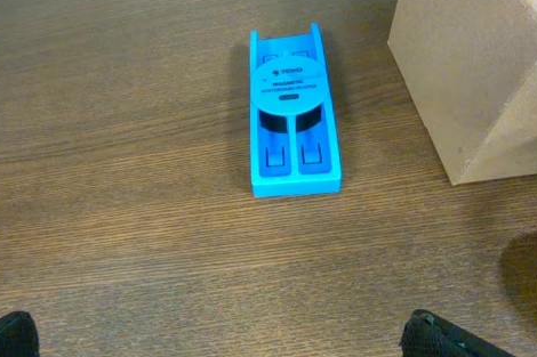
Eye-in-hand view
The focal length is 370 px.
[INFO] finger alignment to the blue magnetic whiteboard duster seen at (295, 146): 4.3 cm to the right and 0.2 cm up.
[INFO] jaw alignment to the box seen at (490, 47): 12.0 cm to the right and 6.1 cm up.
